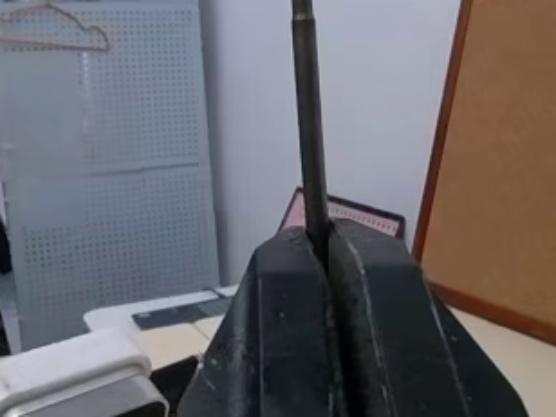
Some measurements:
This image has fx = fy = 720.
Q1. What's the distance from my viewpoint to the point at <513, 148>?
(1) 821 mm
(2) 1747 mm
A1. 1

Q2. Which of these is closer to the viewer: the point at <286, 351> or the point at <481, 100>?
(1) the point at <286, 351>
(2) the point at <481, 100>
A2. 1

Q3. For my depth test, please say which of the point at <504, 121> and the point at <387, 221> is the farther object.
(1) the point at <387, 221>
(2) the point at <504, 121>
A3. 1

